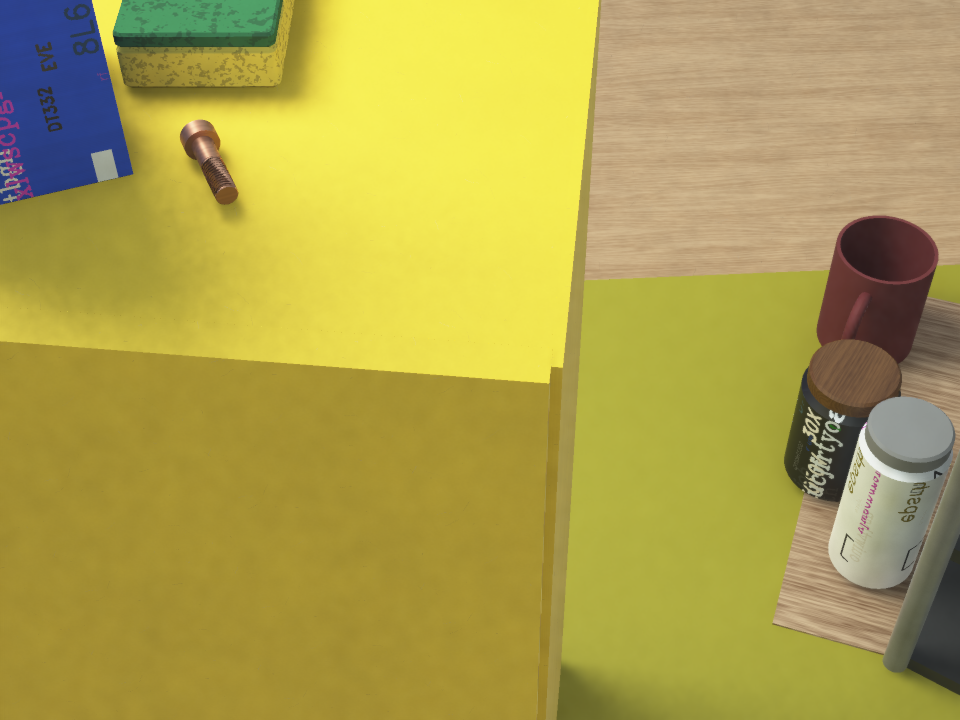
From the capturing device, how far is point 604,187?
2.41 metres

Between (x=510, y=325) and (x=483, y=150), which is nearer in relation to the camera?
(x=510, y=325)

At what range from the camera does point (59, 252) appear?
18.54 inches

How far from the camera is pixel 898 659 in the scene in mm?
1001

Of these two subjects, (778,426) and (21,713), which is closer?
(21,713)

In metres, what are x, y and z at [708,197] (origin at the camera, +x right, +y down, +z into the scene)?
(0.373, -0.265, 2.395)

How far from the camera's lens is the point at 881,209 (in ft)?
7.78

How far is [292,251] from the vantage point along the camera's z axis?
470mm

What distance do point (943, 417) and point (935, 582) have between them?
0.368 feet

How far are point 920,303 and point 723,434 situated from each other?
18.7 centimetres

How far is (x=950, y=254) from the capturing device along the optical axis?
2299mm

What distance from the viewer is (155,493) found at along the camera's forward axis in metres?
0.49

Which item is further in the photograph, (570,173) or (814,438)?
(814,438)

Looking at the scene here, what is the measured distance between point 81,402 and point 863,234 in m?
0.86

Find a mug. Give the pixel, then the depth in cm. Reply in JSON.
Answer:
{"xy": [873, 299], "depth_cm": 114.5}

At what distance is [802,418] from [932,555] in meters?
0.18

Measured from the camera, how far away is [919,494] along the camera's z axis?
0.97 meters

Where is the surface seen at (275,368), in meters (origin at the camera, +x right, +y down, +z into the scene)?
(-0.061, 0.003, 0.439)
